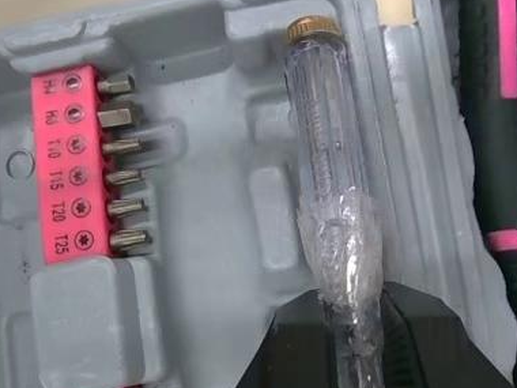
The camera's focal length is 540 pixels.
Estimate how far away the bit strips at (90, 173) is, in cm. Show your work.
True size ≈ 4.6 cm
Opposite edges: (81, 67), (97, 253)
Apparent size = √((97 - 81)² + (253 - 67)²) = 187 px
Distance from the camera = focal length × true size / apparent size = 540 × 4.6 / 187 = 13.3 cm
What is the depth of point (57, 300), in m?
0.122
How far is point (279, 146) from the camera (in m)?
0.127
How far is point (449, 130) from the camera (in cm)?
11.7
